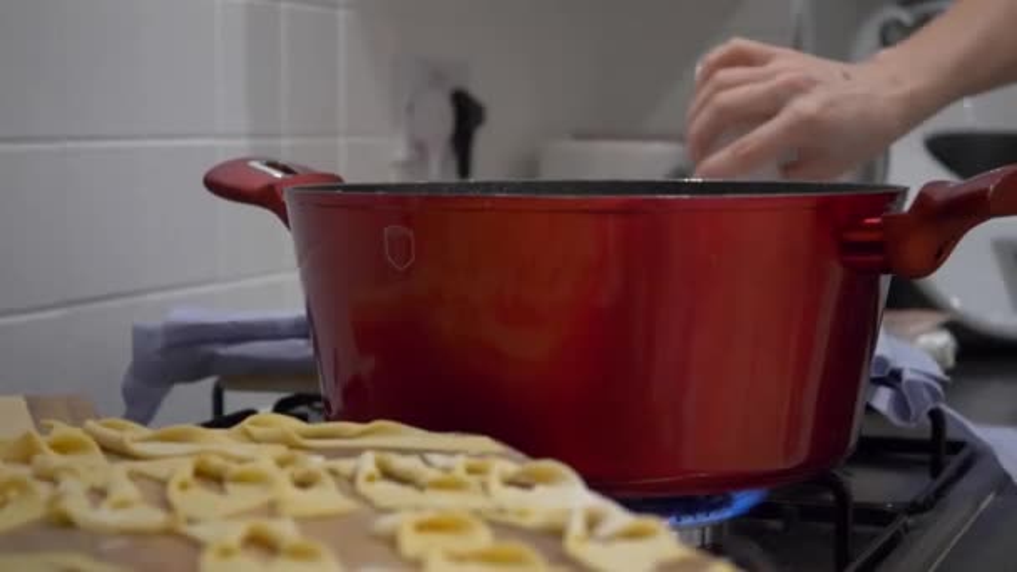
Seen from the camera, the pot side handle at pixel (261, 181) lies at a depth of 98.7 cm.
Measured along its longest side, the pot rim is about 28.1 cm.
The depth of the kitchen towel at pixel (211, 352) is 110.6 cm.
